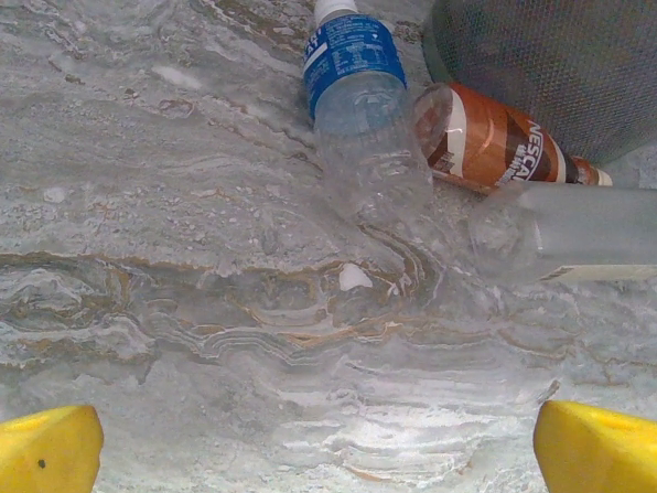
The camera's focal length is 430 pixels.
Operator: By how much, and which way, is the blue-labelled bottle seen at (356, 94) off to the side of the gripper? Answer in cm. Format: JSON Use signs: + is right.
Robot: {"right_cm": 2.4}
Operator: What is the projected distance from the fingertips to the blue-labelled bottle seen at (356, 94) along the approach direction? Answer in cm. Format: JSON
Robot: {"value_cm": 20.3}
